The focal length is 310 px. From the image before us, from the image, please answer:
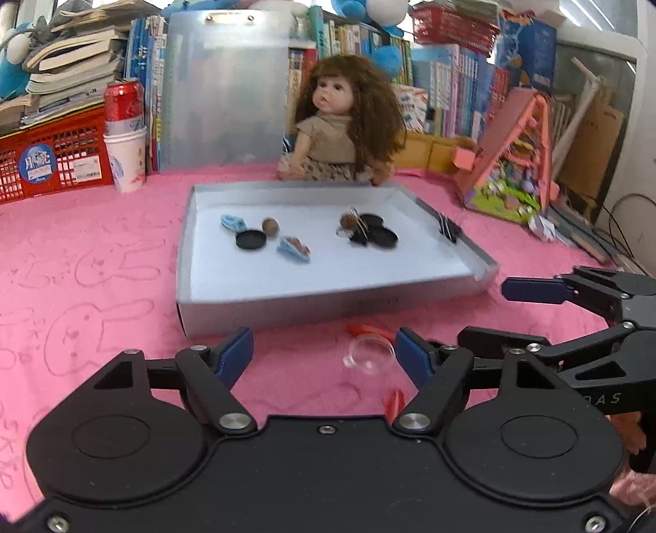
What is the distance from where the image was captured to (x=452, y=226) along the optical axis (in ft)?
1.13

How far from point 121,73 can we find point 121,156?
164mm

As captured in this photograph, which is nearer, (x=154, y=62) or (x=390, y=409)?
(x=390, y=409)

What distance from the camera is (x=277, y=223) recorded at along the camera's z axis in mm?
335

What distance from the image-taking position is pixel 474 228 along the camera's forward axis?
43.5 cm

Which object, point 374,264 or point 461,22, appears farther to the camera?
point 461,22

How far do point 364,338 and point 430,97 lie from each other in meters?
0.57

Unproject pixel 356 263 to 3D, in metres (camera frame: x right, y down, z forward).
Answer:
(0.030, 0.005, 0.312)

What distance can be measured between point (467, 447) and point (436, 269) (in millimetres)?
286

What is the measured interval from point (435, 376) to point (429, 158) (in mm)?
631

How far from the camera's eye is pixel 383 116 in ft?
1.41

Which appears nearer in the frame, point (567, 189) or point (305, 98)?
point (305, 98)

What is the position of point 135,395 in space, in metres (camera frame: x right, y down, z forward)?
(-0.049, 0.035, 0.061)

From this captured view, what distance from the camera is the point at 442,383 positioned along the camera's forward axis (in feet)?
0.24

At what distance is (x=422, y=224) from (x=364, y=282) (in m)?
0.16

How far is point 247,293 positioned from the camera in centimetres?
25.3

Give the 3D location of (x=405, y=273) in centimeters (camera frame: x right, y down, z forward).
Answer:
(8.1, 1.5, 30.7)

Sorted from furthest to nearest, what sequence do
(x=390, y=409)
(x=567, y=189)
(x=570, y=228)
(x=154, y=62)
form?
(x=567, y=189), (x=570, y=228), (x=154, y=62), (x=390, y=409)

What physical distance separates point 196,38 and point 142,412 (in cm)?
57.0

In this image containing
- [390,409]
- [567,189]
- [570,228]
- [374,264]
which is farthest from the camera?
[567,189]

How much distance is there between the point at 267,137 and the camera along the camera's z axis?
514mm

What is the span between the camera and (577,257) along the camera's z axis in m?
0.41

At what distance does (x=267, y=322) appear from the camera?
0.21 m
